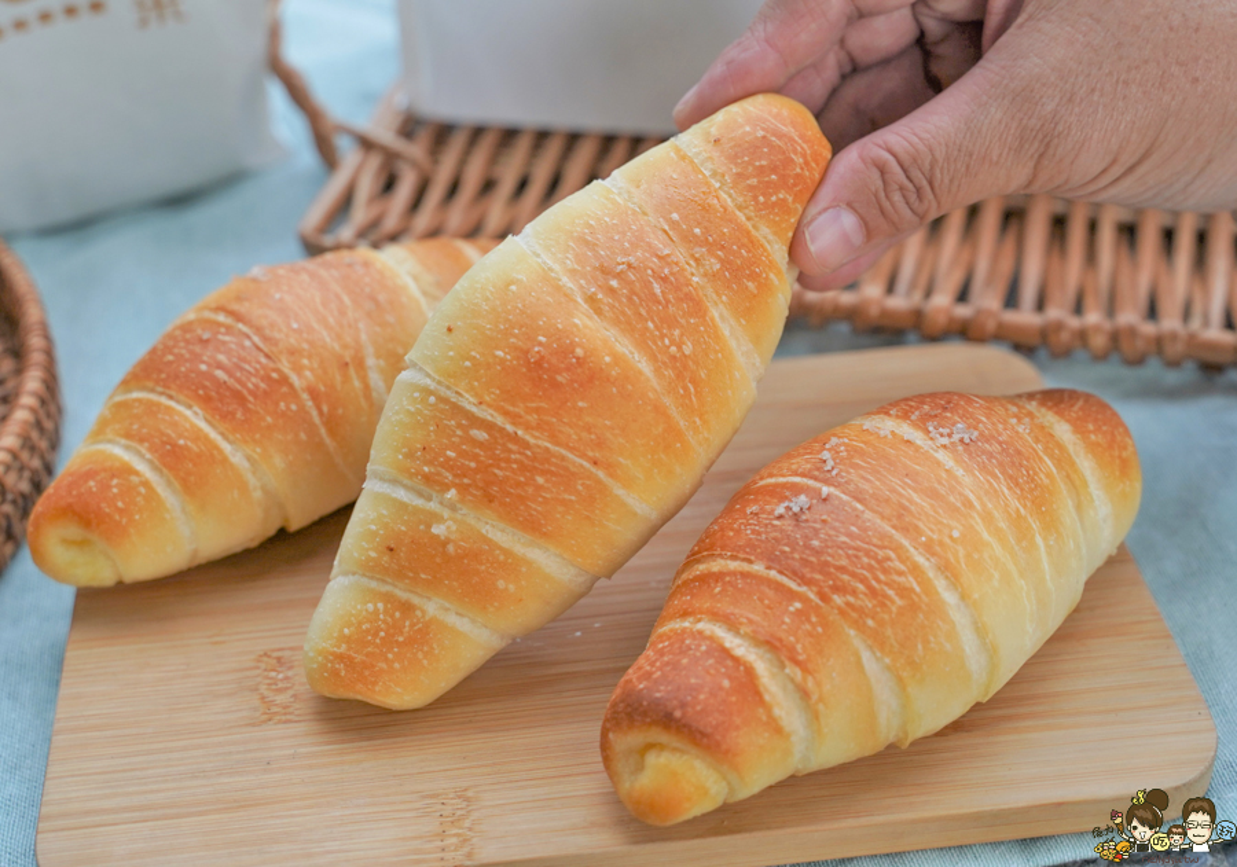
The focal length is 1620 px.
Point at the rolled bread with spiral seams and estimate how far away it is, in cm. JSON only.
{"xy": [565, 404], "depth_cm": 31.8}
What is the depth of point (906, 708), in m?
0.306
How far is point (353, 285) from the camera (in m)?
0.382
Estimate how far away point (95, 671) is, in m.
0.347
